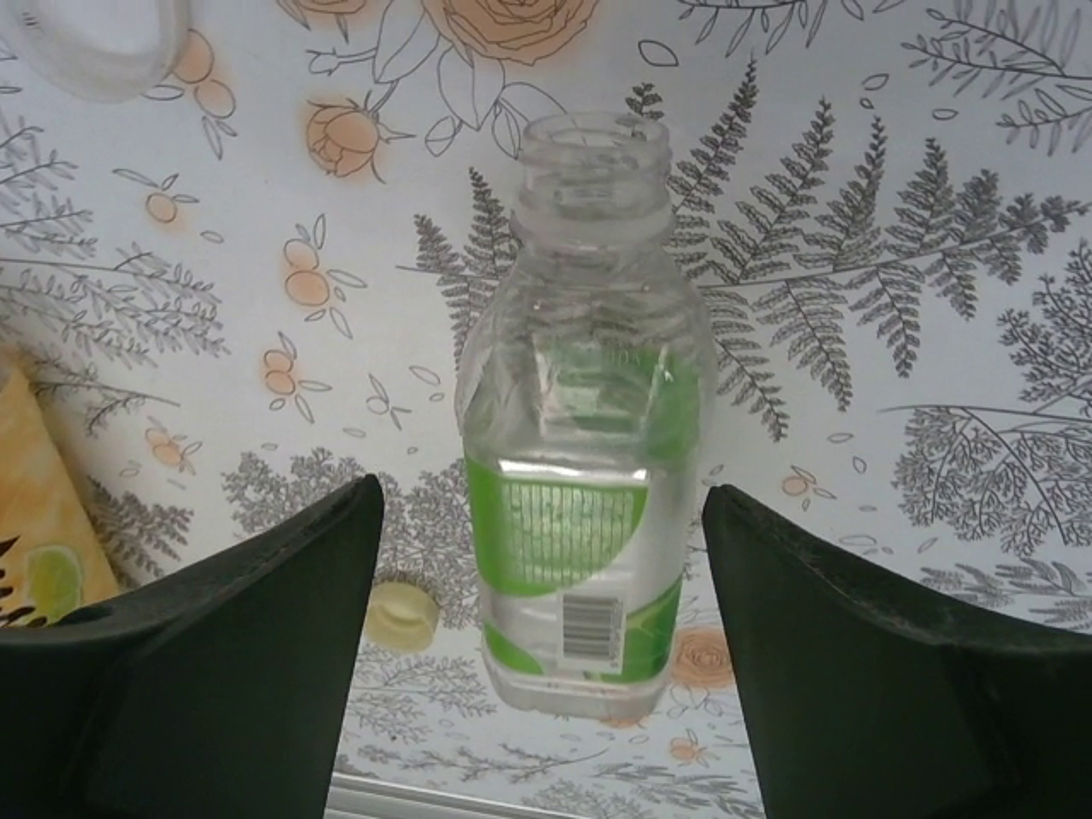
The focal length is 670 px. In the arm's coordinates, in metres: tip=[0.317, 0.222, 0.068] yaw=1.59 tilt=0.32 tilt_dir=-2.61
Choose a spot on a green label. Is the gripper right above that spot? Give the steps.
Green label: pixel (580, 495)
Spot straight below the gripper: (541, 493)
Offset right in the picture ≈ 0.009 m
Offset up in the picture ≈ 0.004 m
Picture right, in the arm's axes = (cos(yaw), sin(yaw)) = (cos(1.59), sin(1.59)) = (-0.019, 1.000)
Picture up, in the arm's axes = (-sin(yaw), cos(yaw)) = (-1.000, -0.019)
Move = offset right × picture right + offset up × picture up = 0.009 × (-0.019, 1.000) + 0.004 × (-1.000, -0.019) = (-0.004, 0.009) m
Goal = tip + move = (0.317, 0.222) + (-0.004, 0.009) = (0.313, 0.231) m
Distance to move = √((-0.004)² + 0.009²) = 0.010 m
Lined up (within 0.02 m)? 0.010 < 0.02, so yes
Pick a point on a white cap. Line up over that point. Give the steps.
White cap: pixel (94, 45)
Spot straight below the gripper: (541, 493)
Offset right in the picture ≈ -0.115 m
Offset up in the picture ≈ 0.082 m
Picture right, in the arm's axes = (cos(yaw), sin(yaw)) = (cos(1.59), sin(1.59)) = (-0.019, 1.000)
Picture up, in the arm's axes = (-sin(yaw), cos(yaw)) = (-1.000, -0.019)
Move = offset right × picture right + offset up × picture up = -0.115 × (-0.019, 1.000) + 0.082 × (-1.000, -0.019) = (-0.080, -0.117) m
Goal = tip + move = (0.317, 0.222) + (-0.080, -0.117) = (0.237, 0.105) m
Distance to move = √((-0.080)² + (-0.117)²) = 0.142 m
Lined up to begin with (within 0.02 m)? 0.142 ≥ 0.02, so no
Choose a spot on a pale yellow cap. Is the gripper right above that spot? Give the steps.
Pale yellow cap: pixel (403, 611)
Spot straight below the gripper: (541, 493)
Offset right in the picture ≈ -0.065 m
Offset up in the picture ≈ -0.116 m
Picture right, in the arm's axes = (cos(yaw), sin(yaw)) = (cos(1.59), sin(1.59)) = (-0.019, 1.000)
Picture up, in the arm's axes = (-sin(yaw), cos(yaw)) = (-1.000, -0.019)
Move = offset right × picture right + offset up × picture up = -0.065 × (-0.019, 1.000) + (-0.116) × (-1.000, -0.019) = (0.117, -0.063) m
Goal = tip + move = (0.317, 0.222) + (0.117, -0.063) = (0.434, 0.159) m
Distance to move = √(0.117² + (-0.063)²) = 0.133 m
Lined up (within 0.02 m)? 0.133 ≥ 0.02, so no
